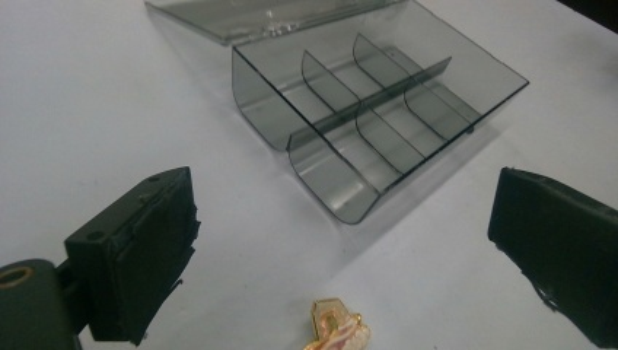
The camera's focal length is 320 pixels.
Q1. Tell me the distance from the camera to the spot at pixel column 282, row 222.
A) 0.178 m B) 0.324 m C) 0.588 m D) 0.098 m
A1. A

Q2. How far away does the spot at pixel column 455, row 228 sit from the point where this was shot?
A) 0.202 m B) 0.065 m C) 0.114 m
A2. A

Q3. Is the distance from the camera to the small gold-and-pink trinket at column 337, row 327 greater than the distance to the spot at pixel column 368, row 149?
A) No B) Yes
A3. A

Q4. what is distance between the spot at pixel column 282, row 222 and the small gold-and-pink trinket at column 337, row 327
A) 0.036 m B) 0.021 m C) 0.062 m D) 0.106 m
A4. C

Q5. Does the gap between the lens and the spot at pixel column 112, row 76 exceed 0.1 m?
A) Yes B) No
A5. A

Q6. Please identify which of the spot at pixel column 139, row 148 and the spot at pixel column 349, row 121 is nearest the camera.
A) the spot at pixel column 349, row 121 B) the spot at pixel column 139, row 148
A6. B

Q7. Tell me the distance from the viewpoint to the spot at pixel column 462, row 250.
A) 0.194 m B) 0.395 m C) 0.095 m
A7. A

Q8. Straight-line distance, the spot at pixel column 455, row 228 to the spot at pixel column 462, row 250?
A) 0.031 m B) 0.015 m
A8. B

